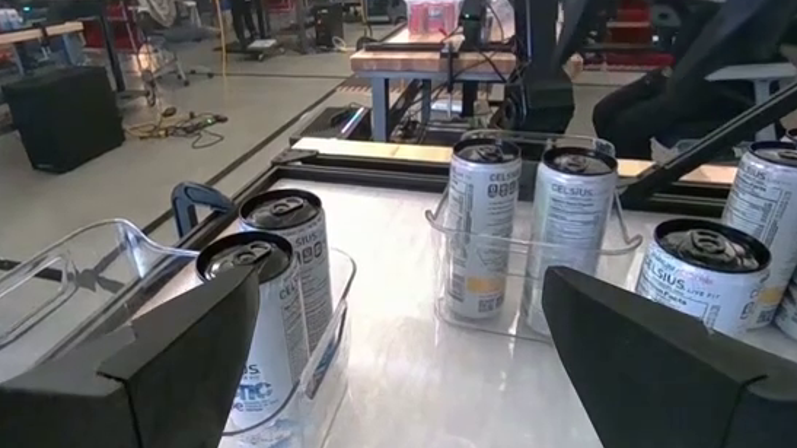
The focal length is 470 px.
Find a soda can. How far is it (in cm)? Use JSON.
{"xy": [485, 158], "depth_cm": 38.3}
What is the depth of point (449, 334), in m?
0.431
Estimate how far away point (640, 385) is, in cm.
7.6
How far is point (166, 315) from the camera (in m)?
0.077
